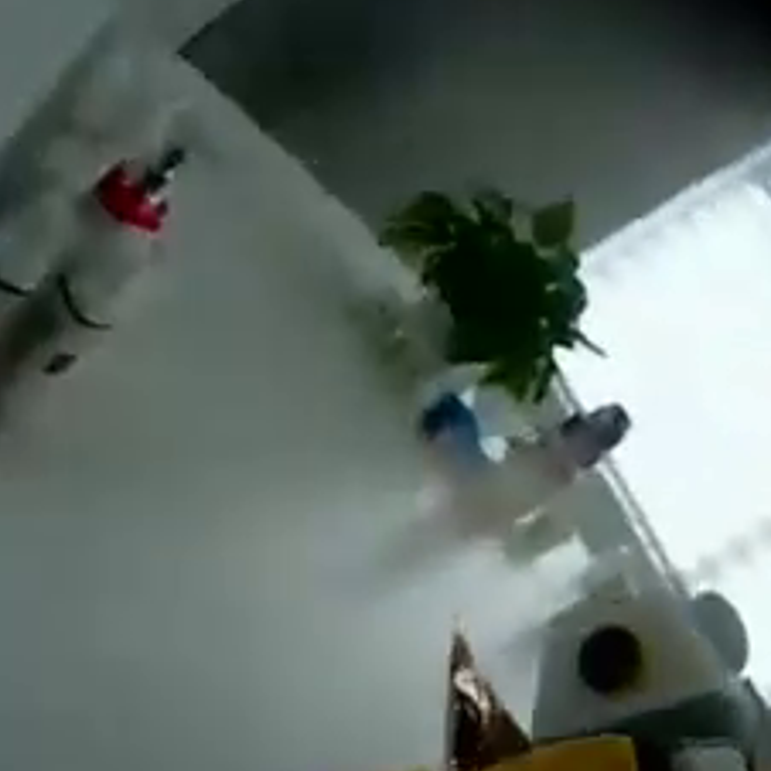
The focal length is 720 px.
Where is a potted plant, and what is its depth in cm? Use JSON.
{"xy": [496, 260], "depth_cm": 110.1}
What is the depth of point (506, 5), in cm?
265.7
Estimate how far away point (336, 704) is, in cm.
45.4
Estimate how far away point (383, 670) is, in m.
0.543
